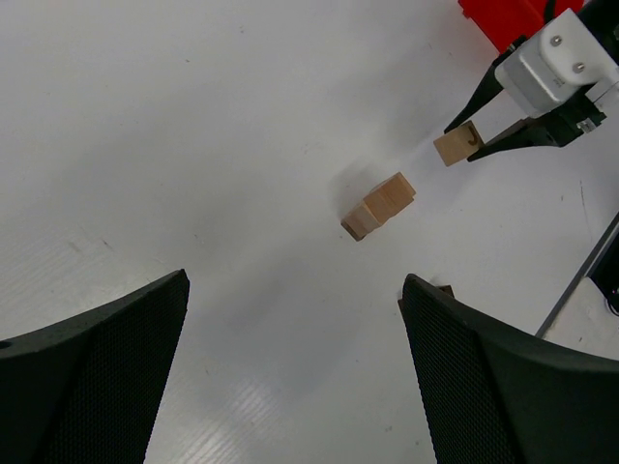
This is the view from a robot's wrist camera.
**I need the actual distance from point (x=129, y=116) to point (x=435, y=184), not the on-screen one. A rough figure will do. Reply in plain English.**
roughly 38cm

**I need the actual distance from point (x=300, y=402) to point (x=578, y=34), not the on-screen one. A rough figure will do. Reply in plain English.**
roughly 38cm

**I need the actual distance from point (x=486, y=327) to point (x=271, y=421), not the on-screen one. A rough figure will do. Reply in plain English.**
roughly 35cm

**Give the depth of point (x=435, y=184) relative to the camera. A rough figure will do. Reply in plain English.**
Maybe 51cm.

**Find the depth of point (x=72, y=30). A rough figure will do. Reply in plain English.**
The camera is 40cm from point (x=72, y=30).

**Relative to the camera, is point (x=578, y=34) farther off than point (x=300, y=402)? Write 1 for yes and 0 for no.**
0

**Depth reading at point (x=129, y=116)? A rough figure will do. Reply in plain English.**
About 40cm from the camera.

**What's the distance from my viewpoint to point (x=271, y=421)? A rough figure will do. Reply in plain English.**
About 38cm from the camera.

